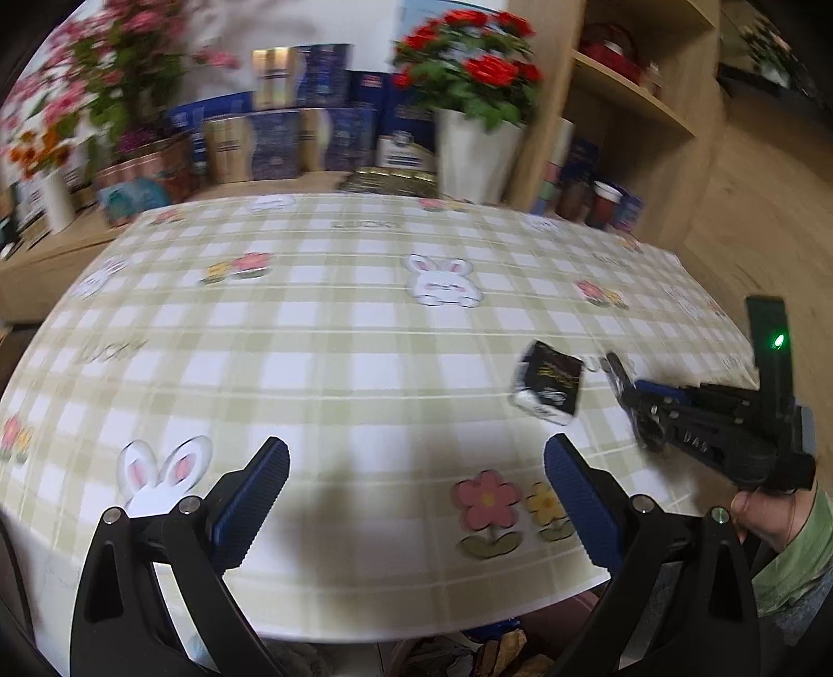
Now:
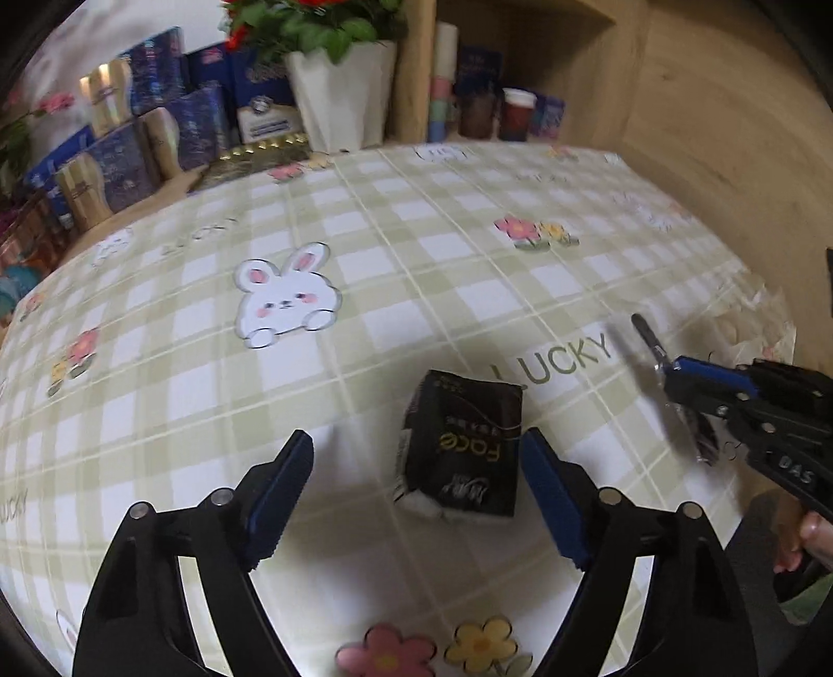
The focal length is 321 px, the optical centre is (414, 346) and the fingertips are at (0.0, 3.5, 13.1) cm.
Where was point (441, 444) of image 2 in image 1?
[540, 372]
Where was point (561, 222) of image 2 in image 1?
[619, 293]
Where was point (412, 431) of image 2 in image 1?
[528, 363]
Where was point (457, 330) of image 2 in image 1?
[549, 332]
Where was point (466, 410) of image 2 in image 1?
[555, 362]
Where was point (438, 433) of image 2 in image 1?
[540, 367]
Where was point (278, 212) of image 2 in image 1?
[430, 231]
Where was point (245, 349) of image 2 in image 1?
[416, 303]
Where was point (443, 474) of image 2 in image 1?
[543, 384]
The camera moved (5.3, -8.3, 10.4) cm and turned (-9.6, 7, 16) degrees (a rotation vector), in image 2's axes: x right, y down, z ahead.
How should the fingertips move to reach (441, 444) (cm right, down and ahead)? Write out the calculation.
Match in image 1: (540, 372)
Lens distortion: small
Corrected for the turn = (540, 372) rotated by (9.6, -7, -16) degrees = (493, 289)
Disparity in y = 289 - 444 = -155 px
Pixels from centre = 289 - 346 = -57 px
Depth = (focal length × move down - pixels from centre × move ahead) / disparity = (321 × (-8.3) - (-57) × 10.4) / (-155) = (-2664.3 - (-592.8)) / (-155) = -2071.5 / (-155) = 13.4 cm
Right of the camera ≈ 1.2 cm
Down from the camera ≈ 4.3 cm
Offset = (right, down, depth) - fingertips = (1.2, 4.3, 13.4) - (0.0, 3.5, 13.1) = (1.2, 0.8, 0.3) cm
Would the fingertips close on that exact spot? yes
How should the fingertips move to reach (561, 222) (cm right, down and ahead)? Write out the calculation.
Match in image 1: (619, 293)
Lens distortion: too large to triangulate
Depth by eye ≈ 28.4 cm
Right of the camera ≈ 14.9 cm
Down from the camera ≈ -12.5 cm
Offset = (right, down, depth) - fingertips = (14.9, -12.5, 28.4) - (0.0, 3.5, 13.1) = (14.9, -16.0, 15.3) cm
Would the fingertips close on that exact spot? no
